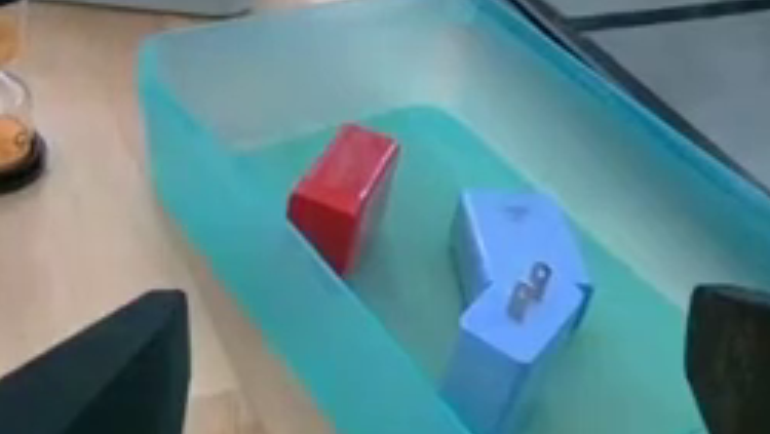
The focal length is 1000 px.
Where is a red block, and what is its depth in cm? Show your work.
Pixel: (337, 204)
Edge pixels: (306, 173), (376, 211)
Size in pixels = √((376 − 306)² + (211 − 173)²) = 80 px
Actual size ≈ 3.1 cm
Distance = focal length × actual size ÷ size in pixels = 1000 × 3.1 ÷ 80 = 38.8 cm
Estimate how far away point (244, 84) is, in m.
0.449
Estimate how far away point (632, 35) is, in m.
2.485
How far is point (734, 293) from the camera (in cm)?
9.6
